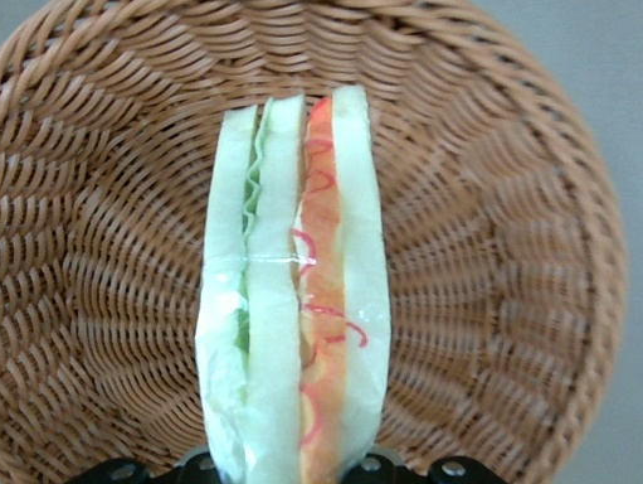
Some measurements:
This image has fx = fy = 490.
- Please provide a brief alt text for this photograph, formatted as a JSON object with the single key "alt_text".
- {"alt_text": "A wrapped sandwich with pale bread and an orange-red filling lies in a round brown woven basket, with black gripper parts at the bottom edge."}
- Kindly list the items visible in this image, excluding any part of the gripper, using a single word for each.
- Sandwich, basket
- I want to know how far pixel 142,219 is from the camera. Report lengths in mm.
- 232 millimeters
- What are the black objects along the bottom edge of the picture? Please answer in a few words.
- Parts of a gripper
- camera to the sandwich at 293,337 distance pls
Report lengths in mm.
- 115 millimeters
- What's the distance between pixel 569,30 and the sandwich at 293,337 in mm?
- 197 millimeters
